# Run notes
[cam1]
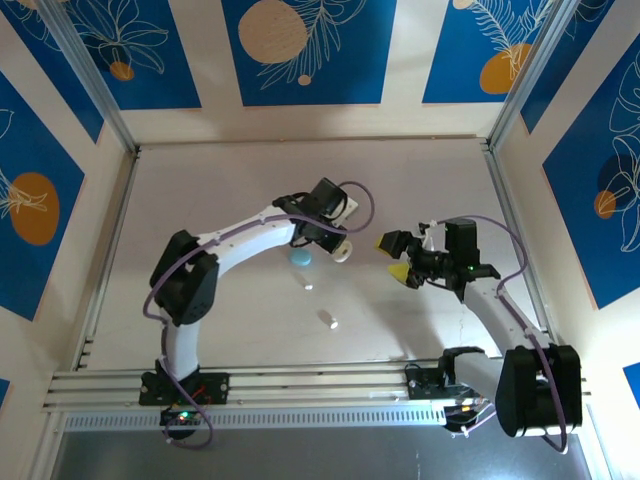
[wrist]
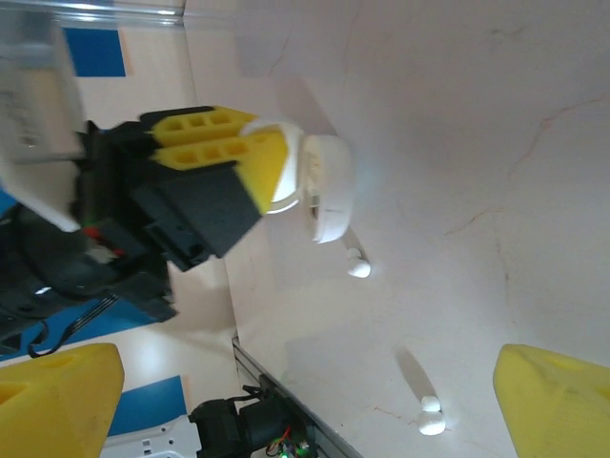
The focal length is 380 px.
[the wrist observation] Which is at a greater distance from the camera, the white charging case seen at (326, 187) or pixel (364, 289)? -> pixel (364, 289)
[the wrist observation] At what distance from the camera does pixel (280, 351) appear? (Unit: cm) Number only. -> 55.2
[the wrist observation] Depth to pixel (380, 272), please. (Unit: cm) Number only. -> 28.9
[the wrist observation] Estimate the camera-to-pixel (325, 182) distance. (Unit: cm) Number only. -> 16.8
